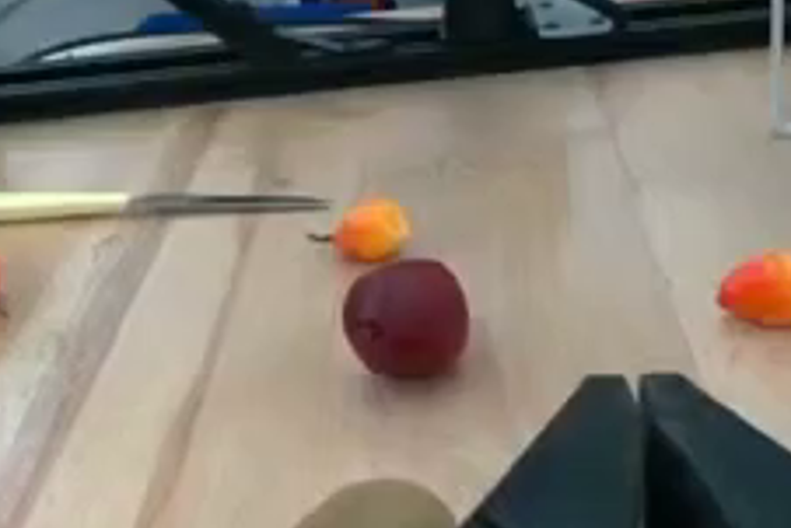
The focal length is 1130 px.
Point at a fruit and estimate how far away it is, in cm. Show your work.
Pixel: (407, 319)
Endpoints: (344, 318), (467, 318)
Apparent span = 467 - 344 = 123 px
True span ≈ 4.5 cm
Depth = focal length × true span / apparent span = 1130 × 4.5 / 123 = 41.3 cm
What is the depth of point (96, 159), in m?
0.678
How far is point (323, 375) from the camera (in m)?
0.440
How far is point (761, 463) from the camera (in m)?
0.084
